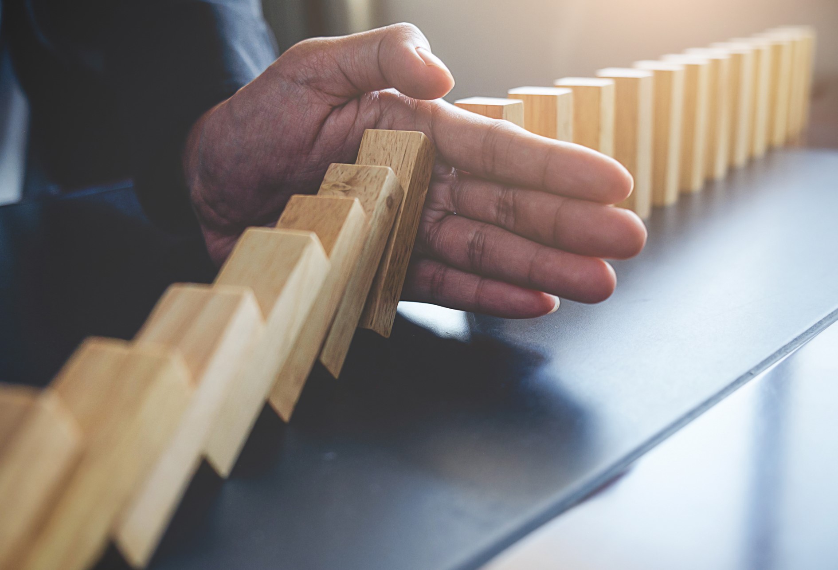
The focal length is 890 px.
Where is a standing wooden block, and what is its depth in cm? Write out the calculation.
Location: (283, 313)
Edge pixels: (223, 476), (291, 229)
Size in pixels = sqrt((291 - 223)^2 + (476 - 229)^2) = 256 px
Actual size: about 7.2 cm
Distance = focal length * actual size / size in pixels = 890 * 7.2 / 256 = 25.0 cm
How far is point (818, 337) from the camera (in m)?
0.305
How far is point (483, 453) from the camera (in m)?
0.255
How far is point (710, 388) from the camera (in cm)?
27.6
